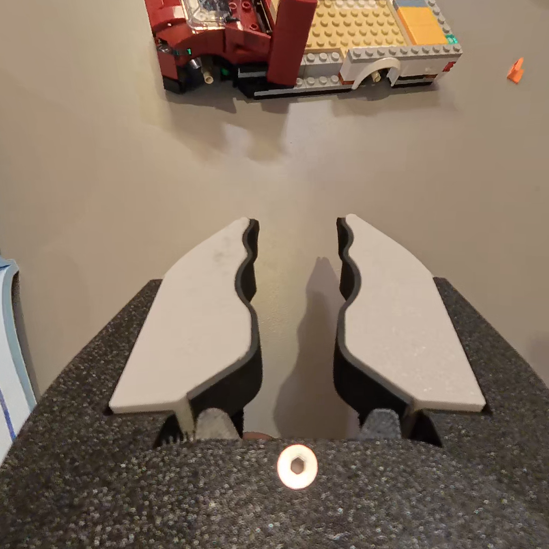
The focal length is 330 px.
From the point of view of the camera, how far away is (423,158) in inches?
7.67

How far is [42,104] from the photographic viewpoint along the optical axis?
16.8cm

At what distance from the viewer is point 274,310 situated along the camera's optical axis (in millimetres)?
159

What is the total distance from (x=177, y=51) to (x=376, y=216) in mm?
131

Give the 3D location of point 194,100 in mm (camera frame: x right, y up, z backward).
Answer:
(-44, 100, -182)

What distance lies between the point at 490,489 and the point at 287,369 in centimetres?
10.9

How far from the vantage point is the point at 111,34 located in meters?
0.184

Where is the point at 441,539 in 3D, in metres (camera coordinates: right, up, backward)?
(0.022, -0.034, -0.044)

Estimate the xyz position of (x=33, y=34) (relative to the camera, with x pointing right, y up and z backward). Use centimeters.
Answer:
(-12.9, 13.1, -17.7)

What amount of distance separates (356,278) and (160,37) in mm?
151

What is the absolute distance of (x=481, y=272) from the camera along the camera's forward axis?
0.180m

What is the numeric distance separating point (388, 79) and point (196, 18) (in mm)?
131

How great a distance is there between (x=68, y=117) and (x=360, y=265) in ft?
0.549

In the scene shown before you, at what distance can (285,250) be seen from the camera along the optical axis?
0.548 feet

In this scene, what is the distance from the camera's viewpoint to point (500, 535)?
0.044m

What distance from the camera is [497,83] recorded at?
223 millimetres

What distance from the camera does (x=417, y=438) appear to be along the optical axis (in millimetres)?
66
